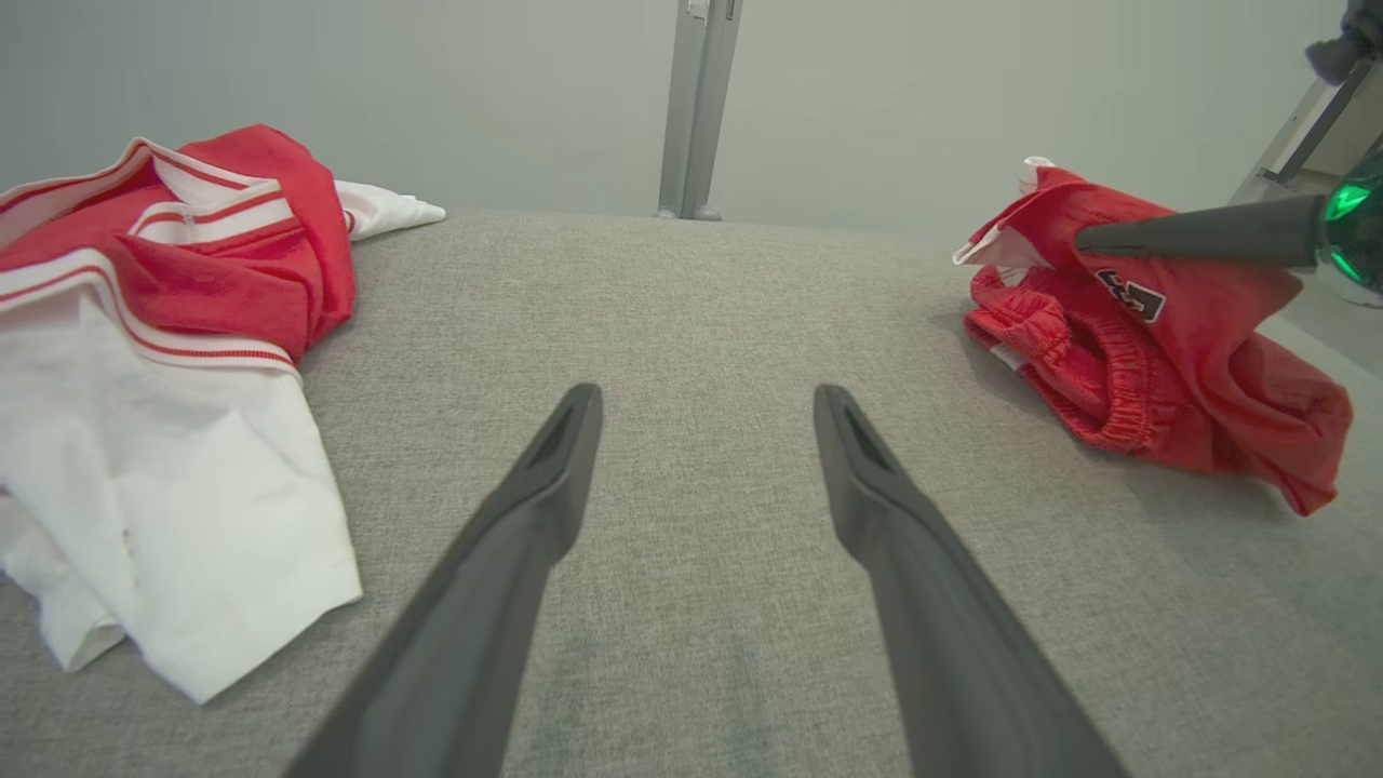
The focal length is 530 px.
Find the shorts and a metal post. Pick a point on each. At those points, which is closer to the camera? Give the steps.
Shorts: at (1146, 367), depth ≈ 22.6 cm
Metal post: at (696, 109), depth ≈ 65.1 cm
Compare the depths: 22.6 < 65.1
Closer: shorts
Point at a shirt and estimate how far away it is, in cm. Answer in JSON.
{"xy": [161, 358], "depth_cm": 16.4}
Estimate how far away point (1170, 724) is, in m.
0.160
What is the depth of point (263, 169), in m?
0.266
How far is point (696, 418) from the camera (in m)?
0.222
